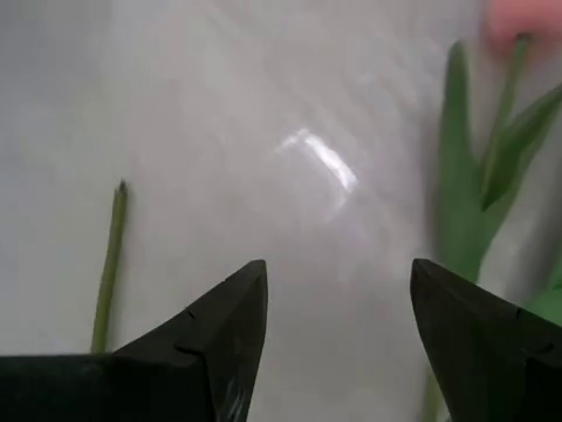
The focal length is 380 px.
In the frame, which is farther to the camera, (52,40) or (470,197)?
(52,40)

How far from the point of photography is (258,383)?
0.473 ft

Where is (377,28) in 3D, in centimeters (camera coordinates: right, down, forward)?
(4.2, -7.9, 16.0)

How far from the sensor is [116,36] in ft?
0.540

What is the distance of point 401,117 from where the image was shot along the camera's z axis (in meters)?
0.155

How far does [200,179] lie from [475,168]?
109mm

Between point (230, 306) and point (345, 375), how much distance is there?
8.9 centimetres

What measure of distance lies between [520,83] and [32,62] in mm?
208

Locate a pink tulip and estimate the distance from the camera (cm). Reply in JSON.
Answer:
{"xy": [534, 21], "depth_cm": 13.2}

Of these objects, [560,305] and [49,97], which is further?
[49,97]

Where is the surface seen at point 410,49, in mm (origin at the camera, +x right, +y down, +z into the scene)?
(56, -69, 158)

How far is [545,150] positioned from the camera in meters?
0.150

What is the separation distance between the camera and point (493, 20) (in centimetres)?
14.7

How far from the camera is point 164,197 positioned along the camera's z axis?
155 mm

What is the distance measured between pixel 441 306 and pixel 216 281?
0.091 metres

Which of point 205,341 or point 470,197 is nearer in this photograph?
point 205,341

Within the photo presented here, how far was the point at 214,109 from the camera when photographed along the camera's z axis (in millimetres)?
159

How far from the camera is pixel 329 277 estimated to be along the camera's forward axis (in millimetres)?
148
